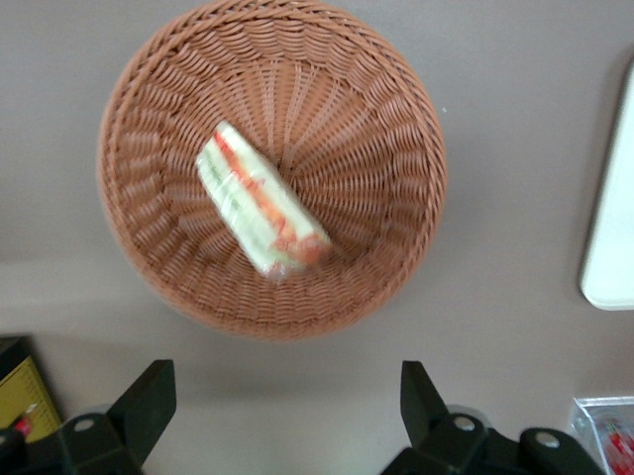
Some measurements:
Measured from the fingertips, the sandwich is 13.8cm away.
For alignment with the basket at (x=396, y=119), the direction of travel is right.
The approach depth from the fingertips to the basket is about 18.6cm.
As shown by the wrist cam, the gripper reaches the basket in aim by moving up.
